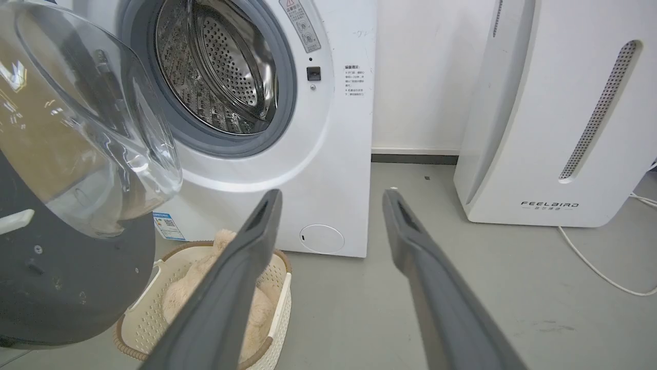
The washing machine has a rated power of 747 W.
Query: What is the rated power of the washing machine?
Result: 747 W
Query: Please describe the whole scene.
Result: Two grey gripper fingers extend into view above a plain grey floor. On the left, a white front-loading machine has its door open, with a basket containing something soft and beige below it. On the right stands a tall white appliance with a perforated vertical slot, and a white cable lies on the floor nearby.
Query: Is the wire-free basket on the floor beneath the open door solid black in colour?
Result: No, the basket is cream-coloured with a brown rim.
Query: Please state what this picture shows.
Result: The picture shows a gripper's view of a front-loading washing machine with its door open, a basket holding a soft beige item, and a white appliance standing on a grey floor.
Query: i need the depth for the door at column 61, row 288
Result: 18.5 cm
